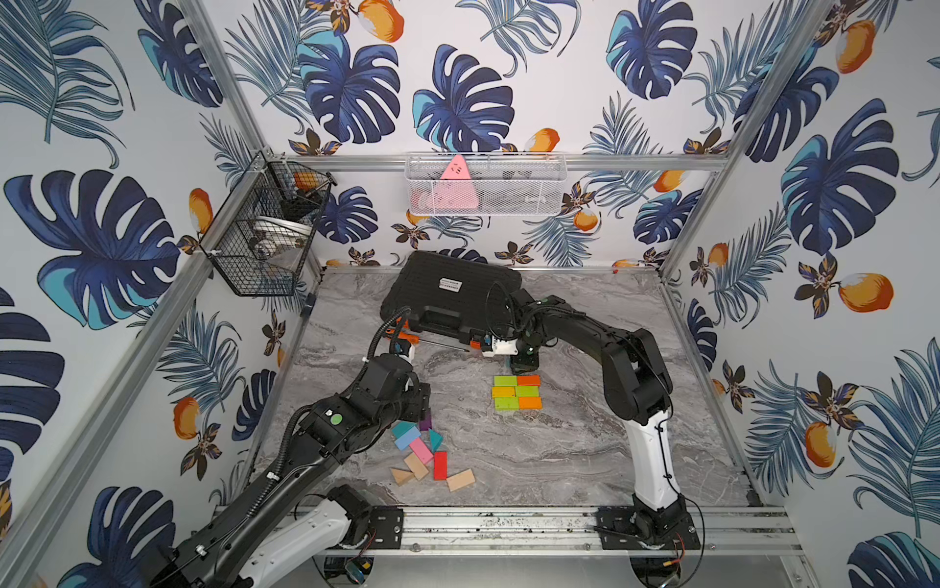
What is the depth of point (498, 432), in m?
0.90
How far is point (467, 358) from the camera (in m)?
1.03
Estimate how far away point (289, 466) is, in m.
0.46
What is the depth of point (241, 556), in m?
0.42
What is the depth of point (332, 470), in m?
0.49
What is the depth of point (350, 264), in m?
1.28
